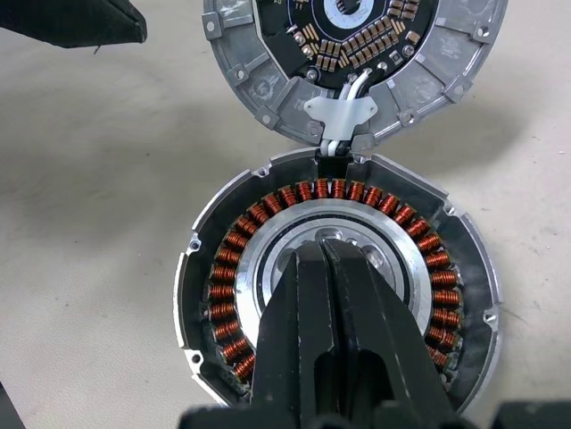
In this picture, how far from the camera is the spoked rotor at x=290, y=239? Give it in inches. Use a full sentence.
The spoked rotor at x=290, y=239 has a depth from the camera of 4.9 inches.

Does the spot at pixel x=69, y=386 sit beyond the 2 inches mark from the camera?
yes

From where this photo was taken, how far away is the spot at pixel x=115, y=227? Give it in inches. Use a full sentence.
By my estimate, the spot at pixel x=115, y=227 is 6.5 inches from the camera.

The spot at pixel x=35, y=234 and the spot at pixel x=344, y=148: which one is nearer to the camera? Use a full sentence.
Checking the spot at pixel x=35, y=234 against the spot at pixel x=344, y=148, the one with less depth is the spot at pixel x=344, y=148.

Assess if the spot at pixel x=95, y=283 is at a larger distance from the camera than the spot at pixel x=354, y=200.
yes

Are the camera and the spot at pixel x=401, y=248 less than 2 inches apart?
no

I'd like to know the distance between the spoked rotor at x=290, y=239 and the spot at pixel x=115, y=227. Give it in inches. Use a full sentence.
The distance from the spoked rotor at x=290, y=239 to the spot at pixel x=115, y=227 is 3.6 inches.

Let me check the distance from the spot at pixel x=69, y=386 to the spot at pixel x=95, y=283. Give it in inches. Reply in plain English.
Straight-line distance, the spot at pixel x=69, y=386 to the spot at pixel x=95, y=283: 1.6 inches.

